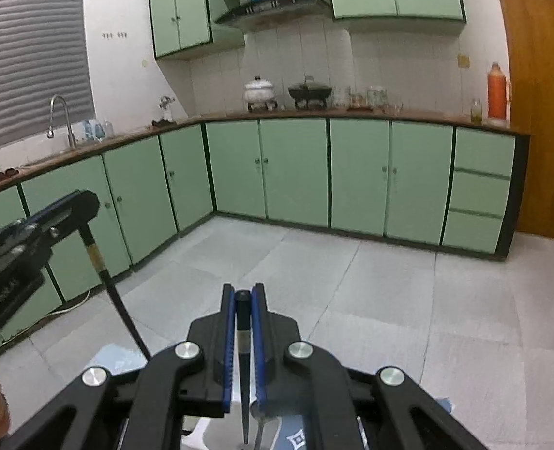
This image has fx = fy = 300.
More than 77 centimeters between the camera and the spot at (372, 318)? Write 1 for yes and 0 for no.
1
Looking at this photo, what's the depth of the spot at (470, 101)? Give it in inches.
around 62.7 inches
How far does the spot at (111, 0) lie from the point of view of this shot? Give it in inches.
around 61.3 inches
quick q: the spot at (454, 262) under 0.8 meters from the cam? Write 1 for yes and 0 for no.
0
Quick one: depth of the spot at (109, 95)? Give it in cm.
around 181.0 centimeters
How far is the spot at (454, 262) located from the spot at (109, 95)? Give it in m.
around 2.603 meters
